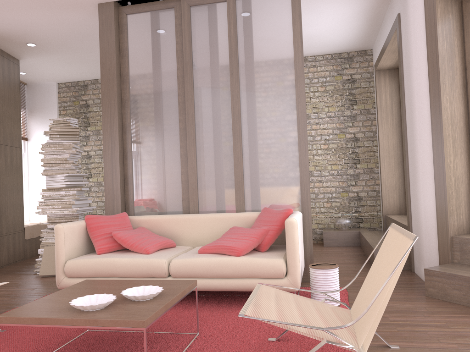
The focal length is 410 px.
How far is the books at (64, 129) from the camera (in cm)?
561.6
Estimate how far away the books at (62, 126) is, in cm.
562.8
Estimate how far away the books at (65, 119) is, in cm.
563.4
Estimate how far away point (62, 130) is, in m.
5.606
